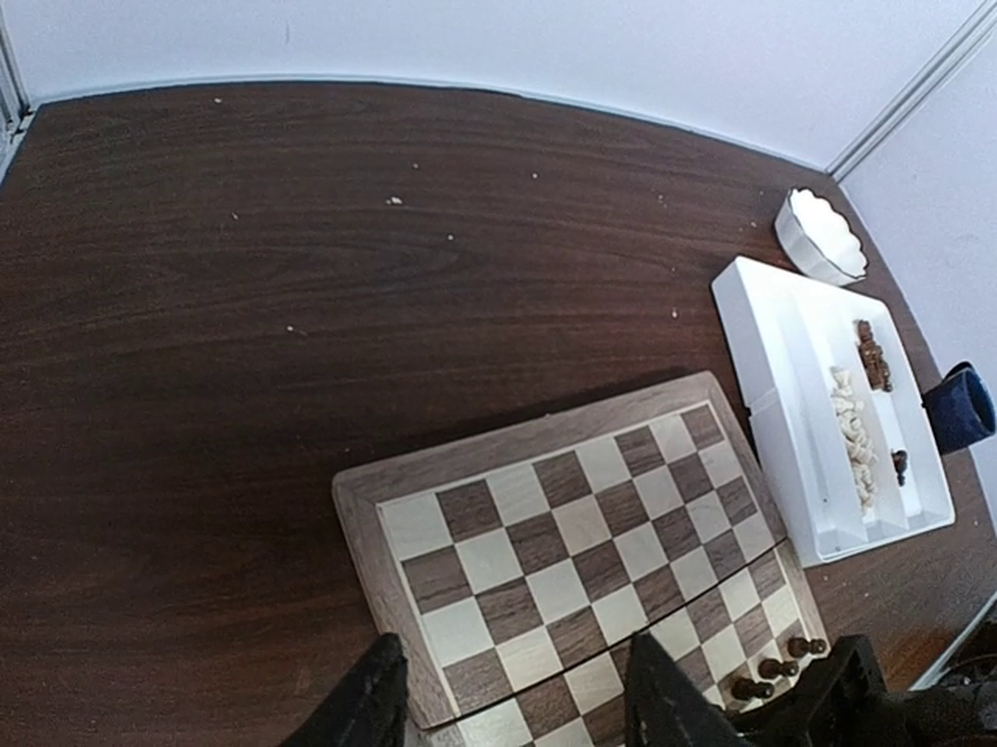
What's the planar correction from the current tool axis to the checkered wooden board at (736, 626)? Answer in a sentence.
The in-plane displacement from the gripper axis to the checkered wooden board at (736, 626) amounts to 146 mm to the right and 181 mm down.
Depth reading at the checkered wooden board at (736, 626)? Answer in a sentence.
Its depth is about 301 mm.
